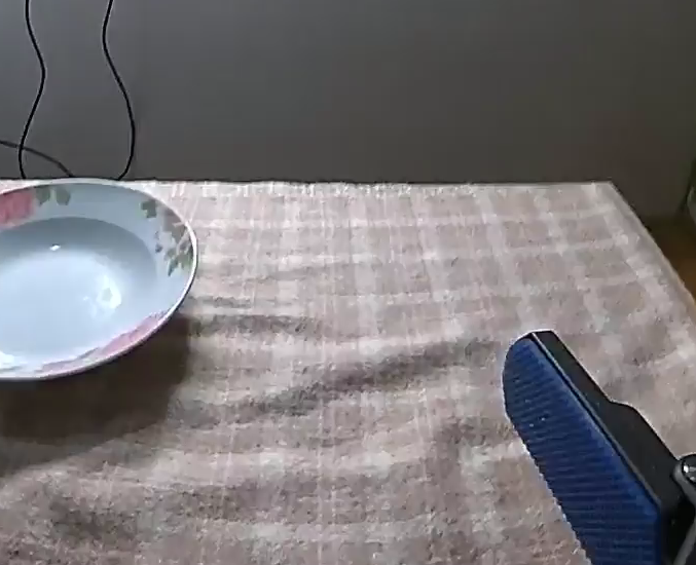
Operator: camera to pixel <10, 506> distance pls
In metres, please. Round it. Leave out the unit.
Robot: 0.23
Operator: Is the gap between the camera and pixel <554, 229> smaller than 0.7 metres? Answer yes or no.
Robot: Yes.
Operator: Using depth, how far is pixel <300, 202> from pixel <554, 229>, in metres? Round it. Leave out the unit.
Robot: 0.18
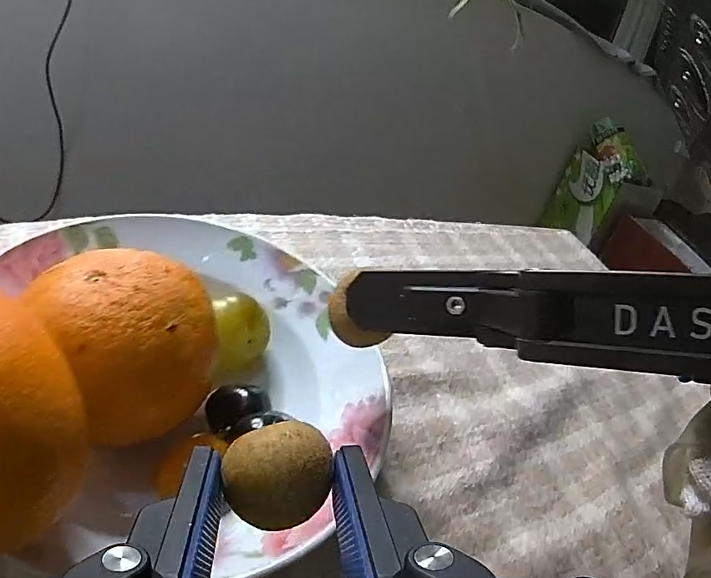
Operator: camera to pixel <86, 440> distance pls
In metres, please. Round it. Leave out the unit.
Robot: 0.11
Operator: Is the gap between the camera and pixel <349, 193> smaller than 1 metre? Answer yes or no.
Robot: Yes.
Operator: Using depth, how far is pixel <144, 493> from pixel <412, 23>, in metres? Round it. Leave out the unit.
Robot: 0.60
